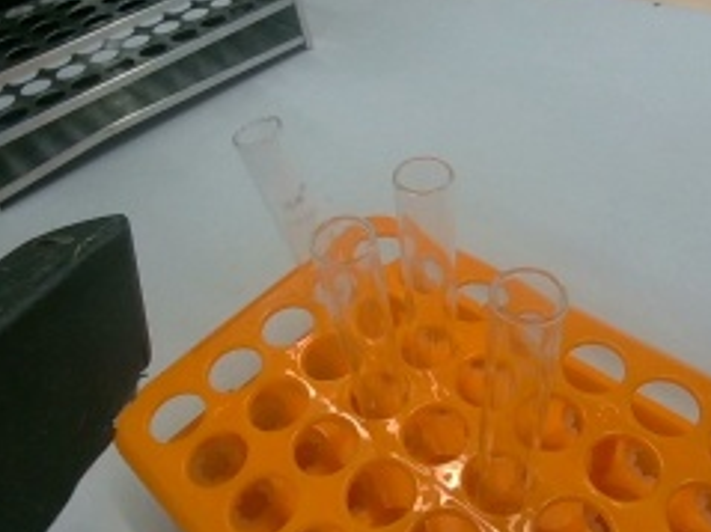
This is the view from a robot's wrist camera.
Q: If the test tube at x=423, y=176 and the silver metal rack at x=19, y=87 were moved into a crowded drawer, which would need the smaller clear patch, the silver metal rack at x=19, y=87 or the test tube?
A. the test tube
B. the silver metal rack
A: A. the test tube
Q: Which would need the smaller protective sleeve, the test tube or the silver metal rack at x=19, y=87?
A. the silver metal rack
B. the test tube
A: B. the test tube
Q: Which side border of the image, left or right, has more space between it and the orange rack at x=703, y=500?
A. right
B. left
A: B. left
